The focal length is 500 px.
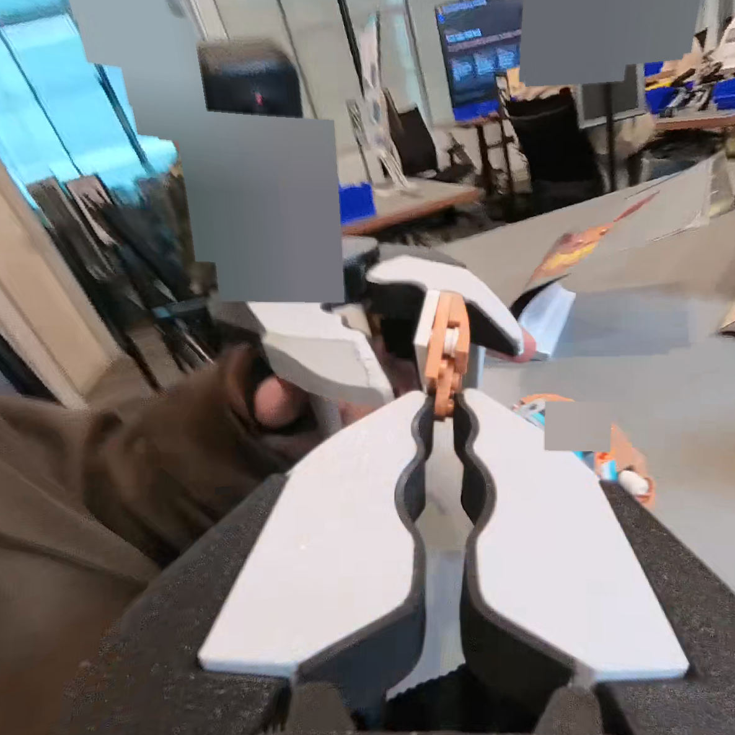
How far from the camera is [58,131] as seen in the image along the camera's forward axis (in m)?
5.006

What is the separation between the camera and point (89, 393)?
142.03 inches

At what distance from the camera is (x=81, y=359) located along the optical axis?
3795 millimetres

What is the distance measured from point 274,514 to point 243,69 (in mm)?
191

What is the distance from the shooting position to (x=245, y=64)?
21.8cm

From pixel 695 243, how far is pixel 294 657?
0.587m

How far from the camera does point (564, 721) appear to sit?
1.96 inches

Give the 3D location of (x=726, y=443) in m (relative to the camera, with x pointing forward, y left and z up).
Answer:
(0.231, -0.189, -0.041)

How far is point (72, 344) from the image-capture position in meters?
3.750

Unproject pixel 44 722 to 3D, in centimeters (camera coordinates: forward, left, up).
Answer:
(17.0, 10.5, -12.0)

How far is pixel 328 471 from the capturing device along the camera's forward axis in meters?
0.097

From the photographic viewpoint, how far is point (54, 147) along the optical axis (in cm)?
494.1

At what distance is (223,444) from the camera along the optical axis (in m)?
0.291

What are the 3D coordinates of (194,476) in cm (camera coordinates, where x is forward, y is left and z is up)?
(29.9, 9.5, -6.6)
